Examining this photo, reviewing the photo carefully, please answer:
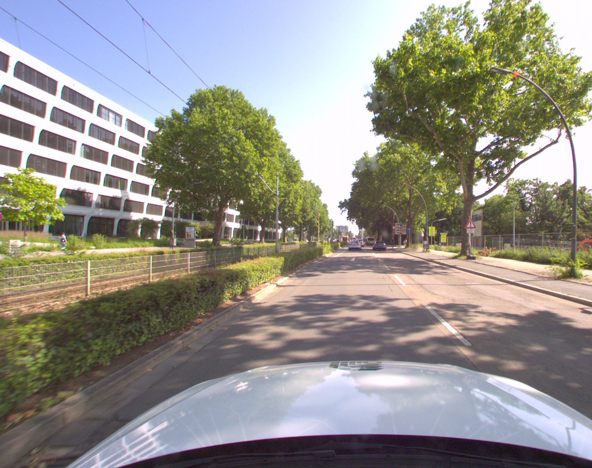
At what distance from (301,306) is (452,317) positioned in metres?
3.20

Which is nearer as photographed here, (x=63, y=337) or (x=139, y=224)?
(x=63, y=337)

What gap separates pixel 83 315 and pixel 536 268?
1707 centimetres

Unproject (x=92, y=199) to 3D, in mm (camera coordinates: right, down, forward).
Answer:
(-30107, -5033, 55261)

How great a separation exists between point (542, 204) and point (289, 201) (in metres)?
49.2

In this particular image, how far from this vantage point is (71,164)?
170 ft

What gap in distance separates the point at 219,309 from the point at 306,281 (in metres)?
4.75

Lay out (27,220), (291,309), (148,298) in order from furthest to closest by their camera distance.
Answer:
(27,220) → (291,309) → (148,298)

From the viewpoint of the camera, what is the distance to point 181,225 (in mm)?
54479

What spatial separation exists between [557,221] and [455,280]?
43.3 meters

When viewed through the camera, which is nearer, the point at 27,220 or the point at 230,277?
the point at 230,277

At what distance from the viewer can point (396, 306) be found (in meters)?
6.77

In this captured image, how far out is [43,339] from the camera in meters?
3.41

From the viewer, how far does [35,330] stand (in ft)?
11.0

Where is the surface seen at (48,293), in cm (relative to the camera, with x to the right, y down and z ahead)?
(-620, 154, 947)

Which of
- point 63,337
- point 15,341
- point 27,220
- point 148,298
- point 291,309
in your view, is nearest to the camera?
point 15,341

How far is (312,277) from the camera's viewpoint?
499 inches

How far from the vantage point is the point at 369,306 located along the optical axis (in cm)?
693

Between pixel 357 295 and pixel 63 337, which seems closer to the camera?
pixel 63 337

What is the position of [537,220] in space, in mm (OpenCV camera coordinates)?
(36197, -2095, 42573)

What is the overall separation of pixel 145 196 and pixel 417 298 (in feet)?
222

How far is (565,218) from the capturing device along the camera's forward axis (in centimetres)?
4072

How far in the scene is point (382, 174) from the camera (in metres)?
48.0
